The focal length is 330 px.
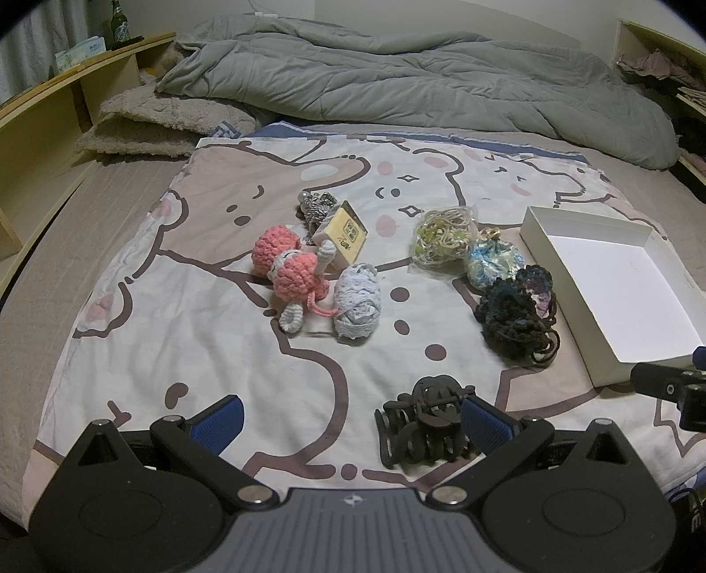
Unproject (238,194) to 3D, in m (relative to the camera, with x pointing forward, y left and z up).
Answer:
(0.494, 0.187, 0.211)

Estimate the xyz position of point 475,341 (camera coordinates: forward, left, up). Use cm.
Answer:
(31.6, -12.4, -2.0)

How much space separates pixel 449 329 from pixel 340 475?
0.181 meters

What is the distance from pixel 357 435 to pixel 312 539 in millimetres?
213

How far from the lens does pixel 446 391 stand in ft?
0.777

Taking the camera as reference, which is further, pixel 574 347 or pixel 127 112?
pixel 127 112

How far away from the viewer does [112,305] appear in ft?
1.032

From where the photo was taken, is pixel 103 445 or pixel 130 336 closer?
pixel 103 445

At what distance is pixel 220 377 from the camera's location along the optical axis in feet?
0.947

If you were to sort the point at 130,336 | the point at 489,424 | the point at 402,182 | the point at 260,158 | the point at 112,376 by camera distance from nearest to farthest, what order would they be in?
the point at 489,424 < the point at 112,376 < the point at 130,336 < the point at 402,182 < the point at 260,158

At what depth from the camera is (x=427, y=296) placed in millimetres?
356

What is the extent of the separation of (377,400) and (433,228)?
0.223 m

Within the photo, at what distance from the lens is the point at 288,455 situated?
0.241m

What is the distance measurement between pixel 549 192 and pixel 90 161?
1.092m

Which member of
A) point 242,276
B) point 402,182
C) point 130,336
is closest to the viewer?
point 130,336

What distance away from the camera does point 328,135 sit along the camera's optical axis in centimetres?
58.6

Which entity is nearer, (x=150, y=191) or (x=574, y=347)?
(x=574, y=347)

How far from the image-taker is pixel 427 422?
21.9 centimetres

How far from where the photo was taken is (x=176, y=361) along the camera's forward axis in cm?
29.2

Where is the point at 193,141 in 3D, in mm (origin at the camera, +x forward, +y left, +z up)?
(606, 361, 413)

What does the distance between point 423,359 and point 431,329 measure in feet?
0.127

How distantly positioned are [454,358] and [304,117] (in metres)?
0.712

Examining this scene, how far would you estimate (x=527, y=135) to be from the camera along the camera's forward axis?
2.375ft
